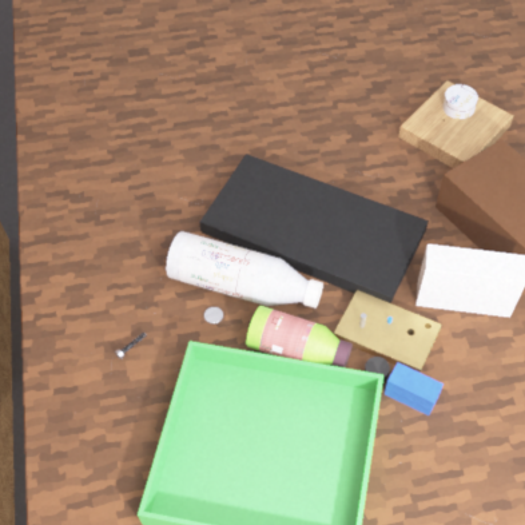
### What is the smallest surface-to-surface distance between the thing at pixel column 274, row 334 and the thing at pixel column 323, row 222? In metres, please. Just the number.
0.072

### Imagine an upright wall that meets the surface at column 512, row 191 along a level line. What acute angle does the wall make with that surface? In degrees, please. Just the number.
90

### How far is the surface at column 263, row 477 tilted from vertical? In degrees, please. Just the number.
90

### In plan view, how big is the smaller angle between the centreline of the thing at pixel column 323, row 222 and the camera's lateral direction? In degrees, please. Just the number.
27

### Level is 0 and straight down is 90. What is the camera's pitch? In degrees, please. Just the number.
55

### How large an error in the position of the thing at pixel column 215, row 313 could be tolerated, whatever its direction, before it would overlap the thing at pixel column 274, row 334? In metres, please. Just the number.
0.045

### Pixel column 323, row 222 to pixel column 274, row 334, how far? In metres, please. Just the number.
0.181

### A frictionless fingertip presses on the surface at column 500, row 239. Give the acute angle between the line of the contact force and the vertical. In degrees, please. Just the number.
90

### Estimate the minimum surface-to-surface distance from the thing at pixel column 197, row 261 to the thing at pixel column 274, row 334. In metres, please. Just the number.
0.008

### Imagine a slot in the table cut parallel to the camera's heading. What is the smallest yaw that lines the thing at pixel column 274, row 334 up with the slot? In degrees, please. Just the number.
67

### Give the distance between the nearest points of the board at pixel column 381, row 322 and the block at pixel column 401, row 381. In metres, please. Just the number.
0.013

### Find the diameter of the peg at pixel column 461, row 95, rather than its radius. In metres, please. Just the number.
0.042

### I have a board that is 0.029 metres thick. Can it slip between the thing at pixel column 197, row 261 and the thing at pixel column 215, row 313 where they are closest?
No.

